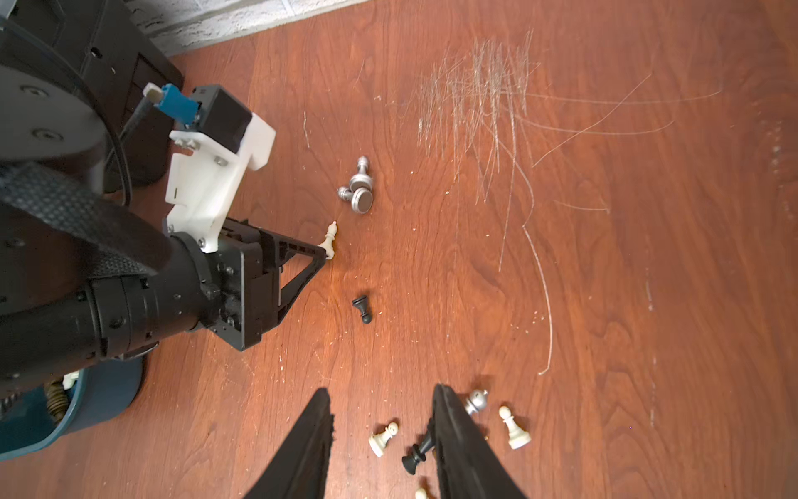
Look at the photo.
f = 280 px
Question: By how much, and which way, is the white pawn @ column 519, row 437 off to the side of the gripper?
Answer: right 9.3 centimeters

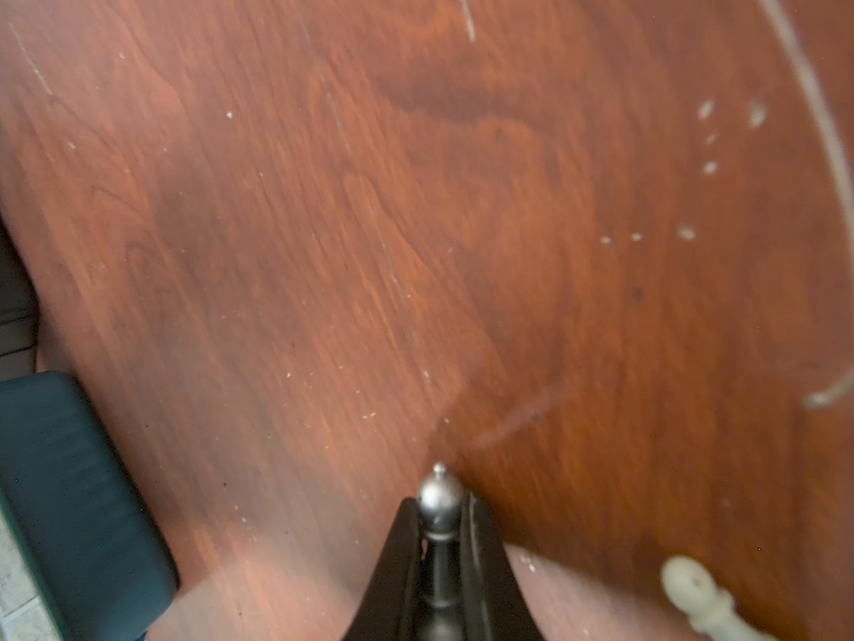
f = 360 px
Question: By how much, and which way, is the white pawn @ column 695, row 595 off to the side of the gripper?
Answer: right 4.3 centimeters

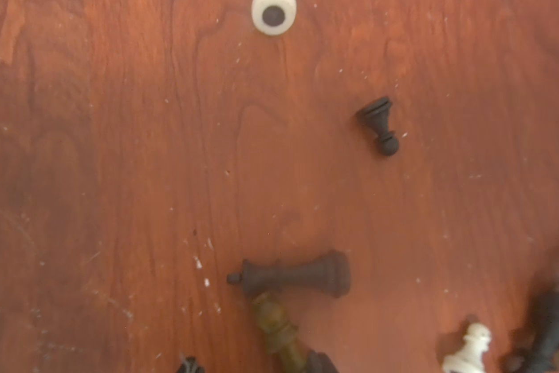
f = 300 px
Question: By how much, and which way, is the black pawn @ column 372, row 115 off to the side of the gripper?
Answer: right 5.4 centimeters

